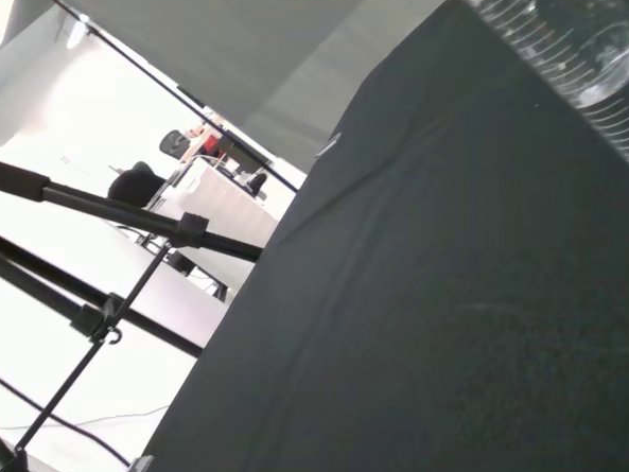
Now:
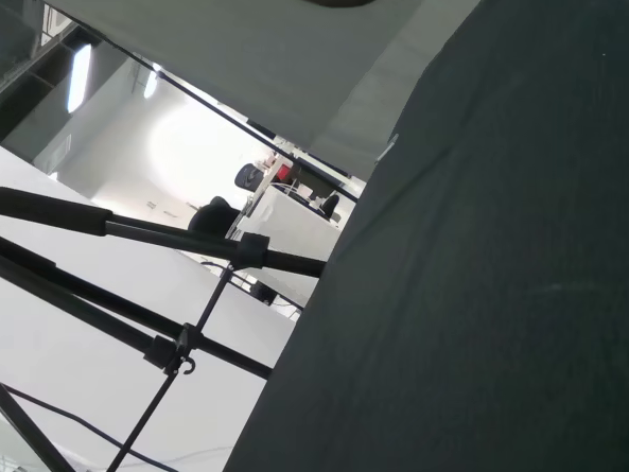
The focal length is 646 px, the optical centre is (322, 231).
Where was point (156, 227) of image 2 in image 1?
[94, 198]
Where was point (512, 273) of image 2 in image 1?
[445, 288]
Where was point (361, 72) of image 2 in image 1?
[301, 56]
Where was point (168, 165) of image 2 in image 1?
[88, 122]
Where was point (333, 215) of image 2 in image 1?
[259, 193]
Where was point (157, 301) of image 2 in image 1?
[72, 264]
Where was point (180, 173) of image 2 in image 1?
[101, 131]
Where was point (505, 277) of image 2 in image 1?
[438, 291]
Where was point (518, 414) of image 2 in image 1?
[443, 410]
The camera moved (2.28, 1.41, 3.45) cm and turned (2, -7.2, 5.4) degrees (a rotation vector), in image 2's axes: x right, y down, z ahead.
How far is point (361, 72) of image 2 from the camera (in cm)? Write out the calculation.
In image 1: (301, 56)
Lens distortion: small
Without the rotation = (301, 56) rotated by (-2, 7.2, -5.4) degrees = (367, 79)
Parallax in y = 79 − 72 = 7 px, too small to triangulate
Depth by eye ≈ 195.7 cm
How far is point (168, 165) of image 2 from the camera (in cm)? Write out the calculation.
In image 1: (88, 122)
Lens distortion: small
Without the rotation = (88, 122) rotated by (-2, 7.2, -5.4) degrees = (169, 166)
Parallax in x = 169 − 168 = 1 px, too small to triangulate
Depth by eye ≈ 674.0 cm
